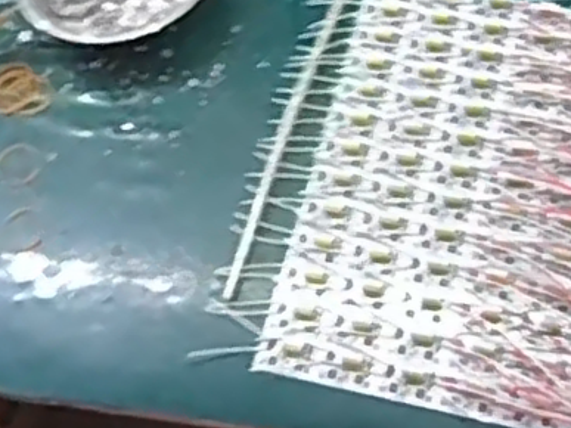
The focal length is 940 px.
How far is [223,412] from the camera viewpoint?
533 mm

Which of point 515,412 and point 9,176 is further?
point 9,176

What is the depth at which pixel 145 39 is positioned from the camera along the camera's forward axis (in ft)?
2.141

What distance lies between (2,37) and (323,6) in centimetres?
22.3

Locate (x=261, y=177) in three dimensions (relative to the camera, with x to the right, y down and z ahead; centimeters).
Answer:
(-1.5, -2.3, 59.2)

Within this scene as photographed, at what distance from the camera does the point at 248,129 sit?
0.611m

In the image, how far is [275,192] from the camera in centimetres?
58.6

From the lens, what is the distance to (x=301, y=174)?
0.590 meters

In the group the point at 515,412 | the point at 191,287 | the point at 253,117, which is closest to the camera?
the point at 515,412

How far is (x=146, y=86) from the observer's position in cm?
63.5

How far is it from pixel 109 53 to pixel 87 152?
78 mm

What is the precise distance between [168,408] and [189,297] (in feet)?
0.208

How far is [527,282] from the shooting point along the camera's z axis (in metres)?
0.540

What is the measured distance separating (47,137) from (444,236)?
0.866 feet

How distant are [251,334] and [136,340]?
0.066 meters

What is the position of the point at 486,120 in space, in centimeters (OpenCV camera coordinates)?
(12.9, -6.0, 59.2)

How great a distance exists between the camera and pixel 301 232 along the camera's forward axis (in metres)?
0.571

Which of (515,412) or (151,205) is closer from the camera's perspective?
(515,412)

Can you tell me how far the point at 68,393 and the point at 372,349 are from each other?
6.79 inches

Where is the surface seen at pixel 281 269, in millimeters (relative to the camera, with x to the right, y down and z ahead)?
(-2, 33, 562)

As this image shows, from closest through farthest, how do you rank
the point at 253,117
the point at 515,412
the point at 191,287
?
the point at 515,412
the point at 191,287
the point at 253,117

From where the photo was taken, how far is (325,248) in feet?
1.854
